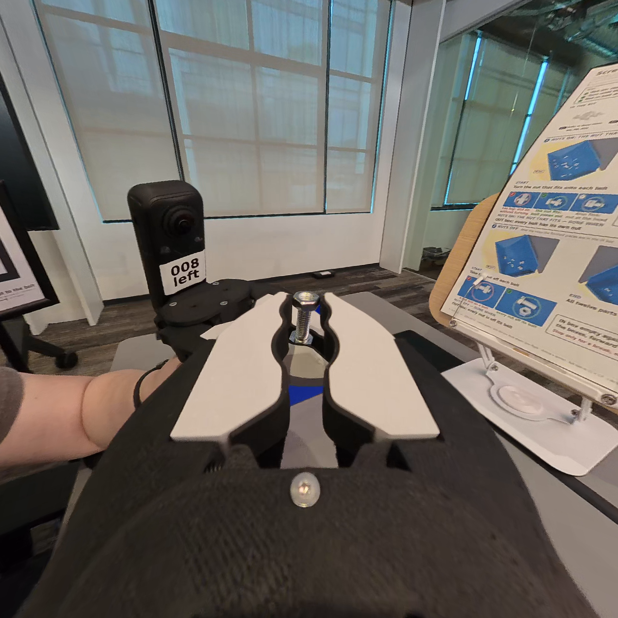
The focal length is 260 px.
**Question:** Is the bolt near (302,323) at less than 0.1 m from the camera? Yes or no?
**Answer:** No.

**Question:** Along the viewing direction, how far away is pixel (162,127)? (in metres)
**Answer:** Relative to the camera, pixel (162,127) sits at a depth of 2.26 m.

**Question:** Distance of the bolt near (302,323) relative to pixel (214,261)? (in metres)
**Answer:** The vector from pixel (214,261) to the bolt near (302,323) has a length of 2.89 m.

